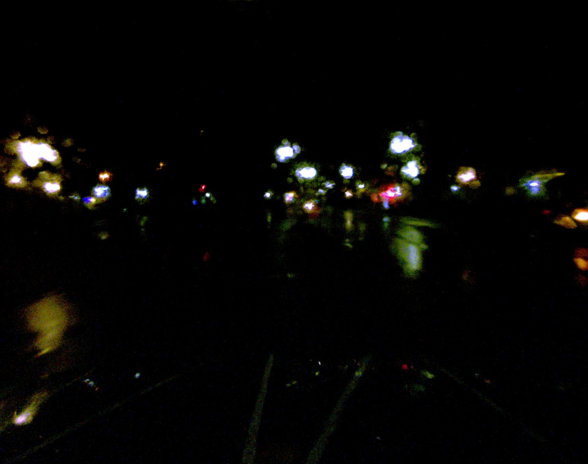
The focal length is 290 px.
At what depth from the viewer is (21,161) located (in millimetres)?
12394

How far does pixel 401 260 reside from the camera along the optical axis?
26.4 ft

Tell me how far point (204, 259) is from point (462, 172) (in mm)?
13945

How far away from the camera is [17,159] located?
13.3m

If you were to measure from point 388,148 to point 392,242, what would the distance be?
215ft

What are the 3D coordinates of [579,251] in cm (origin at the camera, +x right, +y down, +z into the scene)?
(811, 52, 912)

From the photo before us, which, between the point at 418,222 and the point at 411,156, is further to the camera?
the point at 411,156

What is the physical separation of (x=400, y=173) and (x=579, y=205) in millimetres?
58986

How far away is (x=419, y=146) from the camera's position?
64.5m

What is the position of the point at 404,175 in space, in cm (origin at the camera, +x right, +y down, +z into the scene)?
(2452, -1288, 6680)

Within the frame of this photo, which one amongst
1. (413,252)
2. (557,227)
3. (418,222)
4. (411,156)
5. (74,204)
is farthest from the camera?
(411,156)

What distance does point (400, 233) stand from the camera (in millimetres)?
13993

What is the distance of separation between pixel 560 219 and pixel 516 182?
51073mm

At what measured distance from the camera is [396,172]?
206 feet

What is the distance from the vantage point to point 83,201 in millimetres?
31791

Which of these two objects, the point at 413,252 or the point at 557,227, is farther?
the point at 557,227

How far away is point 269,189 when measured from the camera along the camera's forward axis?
7479 centimetres

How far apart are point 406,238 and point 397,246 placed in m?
2.06

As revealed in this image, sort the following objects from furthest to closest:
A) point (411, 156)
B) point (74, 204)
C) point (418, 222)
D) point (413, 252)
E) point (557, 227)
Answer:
point (411, 156) → point (74, 204) → point (418, 222) → point (557, 227) → point (413, 252)

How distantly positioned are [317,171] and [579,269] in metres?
11.0

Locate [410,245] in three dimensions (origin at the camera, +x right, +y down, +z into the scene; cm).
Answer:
(393, 44, 1046)

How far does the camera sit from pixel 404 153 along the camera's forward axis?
5854 cm

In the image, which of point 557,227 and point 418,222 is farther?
point 418,222
